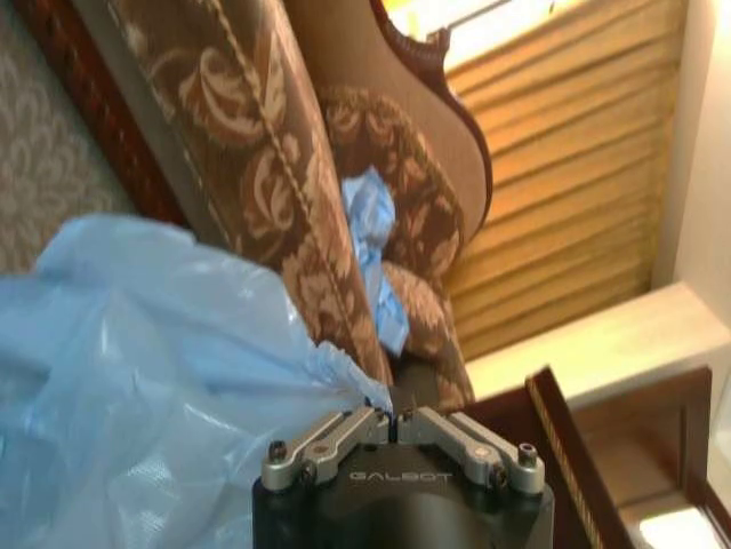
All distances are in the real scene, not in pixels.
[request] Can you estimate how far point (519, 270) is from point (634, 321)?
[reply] ~0.81 m.
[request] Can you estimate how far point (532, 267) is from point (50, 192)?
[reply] ~2.90 m.
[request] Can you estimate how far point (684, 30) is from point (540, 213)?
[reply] ~1.09 m.
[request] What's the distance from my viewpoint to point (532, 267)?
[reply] ~2.91 m.
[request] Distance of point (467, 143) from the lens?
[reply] ~1.80 m.
